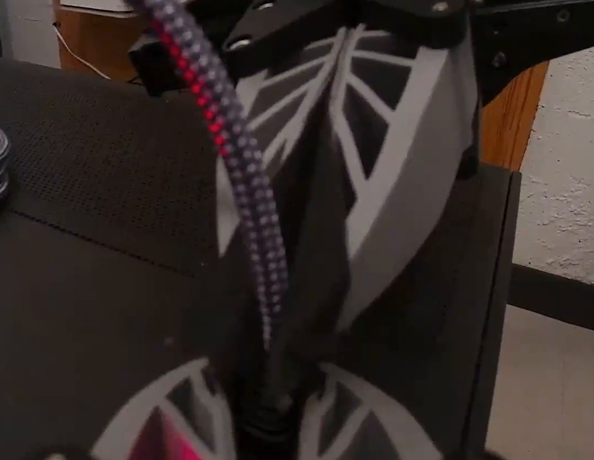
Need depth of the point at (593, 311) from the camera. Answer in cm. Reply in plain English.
The point at (593, 311) sits 121 cm from the camera.
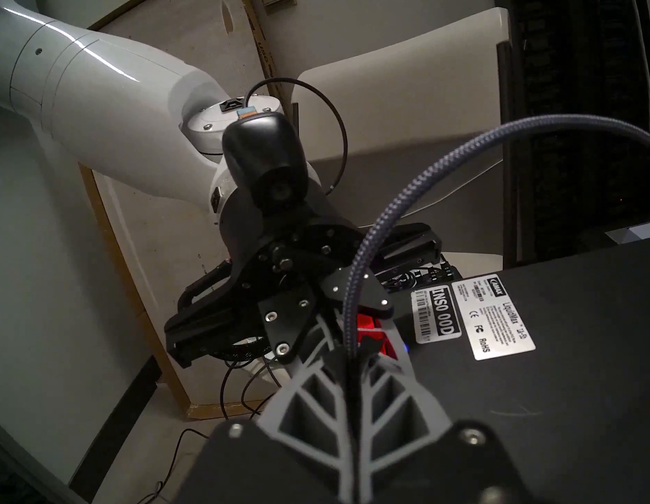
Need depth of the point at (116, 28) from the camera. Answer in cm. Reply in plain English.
The point at (116, 28) sits 83 cm from the camera.
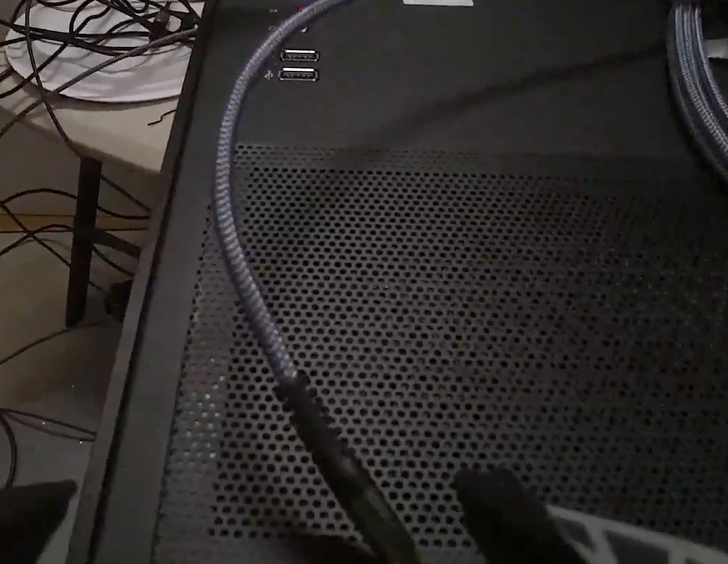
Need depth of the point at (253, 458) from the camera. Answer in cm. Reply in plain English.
The point at (253, 458) sits 15 cm from the camera.
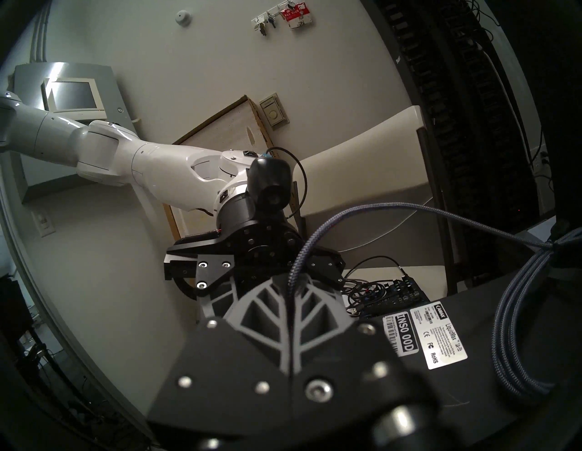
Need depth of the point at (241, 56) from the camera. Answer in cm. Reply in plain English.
The point at (241, 56) sits 91 cm from the camera.
